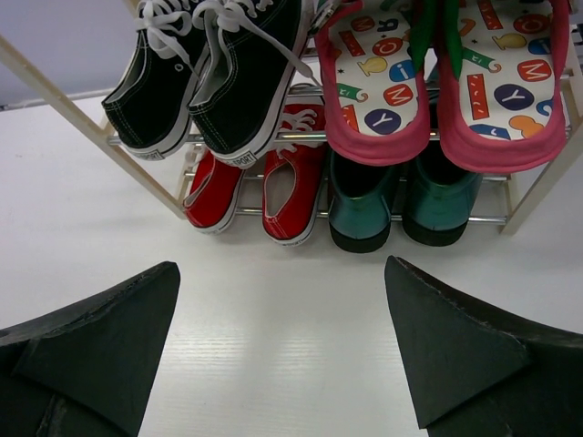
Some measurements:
**Question:** How far off is the shoe shelf at x=77, y=114 from whoever took this picture?
**Answer:** 348 mm.

**Question:** Camera-wise, the spot at pixel x=357, y=422 or the spot at pixel x=475, y=344, which is closer?
**Answer:** The spot at pixel x=475, y=344.

**Question:** Depth reading at the spot at pixel x=195, y=148?
**Answer:** 570 mm.

**Question:** Report the depth value at the spot at pixel x=275, y=314.
**Answer:** 455 mm.

**Question:** The spot at pixel x=410, y=66: more than 670 mm from the lens or not?
**Answer:** Nope.

**Question:** What's the range from the camera to the spot at pixel x=408, y=73?
**Answer:** 281 mm.

**Question:** Judge whether the spot at pixel x=295, y=78 lies more than 530 mm away from the camera.
**Answer:** Nope.

